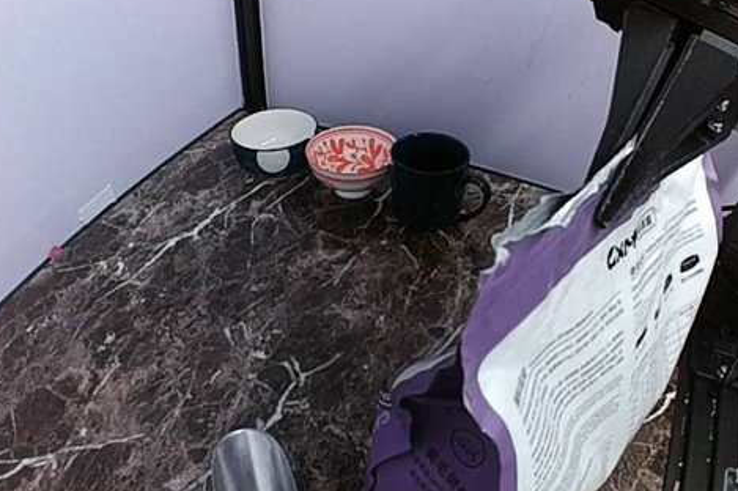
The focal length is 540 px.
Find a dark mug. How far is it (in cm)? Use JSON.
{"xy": [433, 177], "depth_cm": 56.4}
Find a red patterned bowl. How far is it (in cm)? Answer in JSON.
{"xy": [350, 156], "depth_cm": 68.3}
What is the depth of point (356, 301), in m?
0.54
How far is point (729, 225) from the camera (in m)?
0.47
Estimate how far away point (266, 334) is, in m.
0.50
